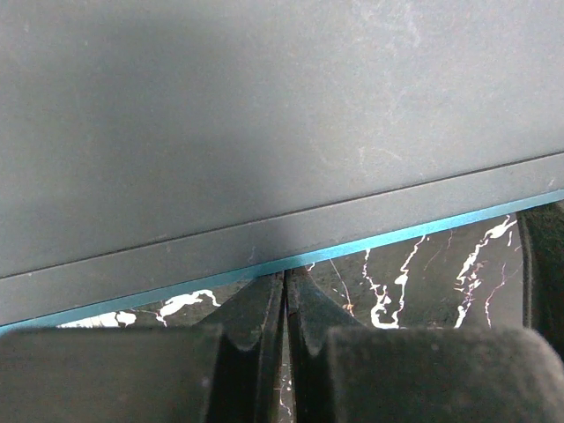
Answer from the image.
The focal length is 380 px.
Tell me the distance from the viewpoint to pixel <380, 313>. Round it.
Looks like 21 cm.
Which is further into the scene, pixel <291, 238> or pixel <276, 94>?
Pixel <291, 238> sits farther back.
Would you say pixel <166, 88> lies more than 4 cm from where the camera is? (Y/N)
Y
